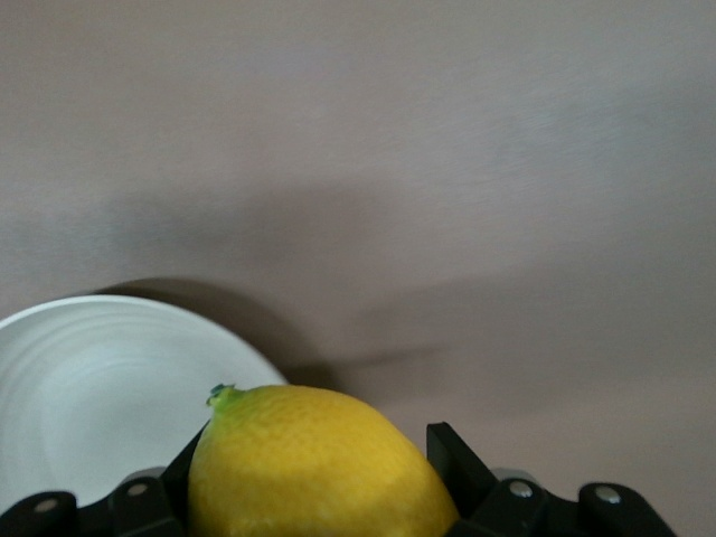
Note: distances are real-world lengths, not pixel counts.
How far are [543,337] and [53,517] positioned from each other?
0.654 ft

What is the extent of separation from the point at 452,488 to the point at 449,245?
0.375ft

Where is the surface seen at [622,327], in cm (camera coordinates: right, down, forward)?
(13.0, 2.8, 21.3)

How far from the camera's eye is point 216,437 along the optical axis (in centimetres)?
11.2

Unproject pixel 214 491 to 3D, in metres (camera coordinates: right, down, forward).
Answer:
(-0.034, 0.052, 0.101)

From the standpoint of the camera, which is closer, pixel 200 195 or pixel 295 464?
pixel 295 464

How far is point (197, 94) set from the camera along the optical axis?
0.642 feet

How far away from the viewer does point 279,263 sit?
0.687 feet

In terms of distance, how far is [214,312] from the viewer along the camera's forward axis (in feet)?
0.705

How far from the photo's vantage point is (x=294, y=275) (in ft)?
0.691

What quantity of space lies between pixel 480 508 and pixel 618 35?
0.672 ft

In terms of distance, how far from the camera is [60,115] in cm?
19.8

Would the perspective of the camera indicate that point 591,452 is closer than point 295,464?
No

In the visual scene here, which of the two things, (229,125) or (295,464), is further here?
(229,125)

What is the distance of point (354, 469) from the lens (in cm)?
10.3

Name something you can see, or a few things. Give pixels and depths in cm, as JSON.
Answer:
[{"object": "lemon", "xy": [313, 464], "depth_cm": 10.2}, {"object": "plate", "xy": [101, 392], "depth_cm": 21.2}]

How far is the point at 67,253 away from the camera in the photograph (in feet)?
0.685

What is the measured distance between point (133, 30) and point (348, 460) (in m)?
0.201
